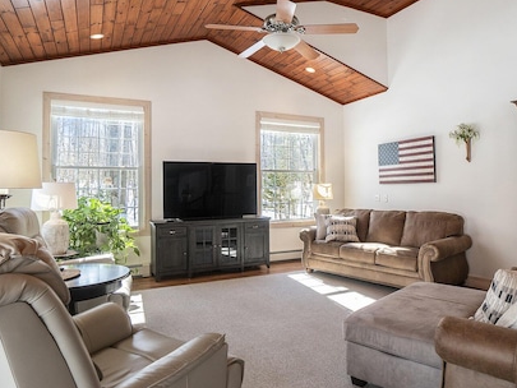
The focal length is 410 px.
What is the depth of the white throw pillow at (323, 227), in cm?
593.8
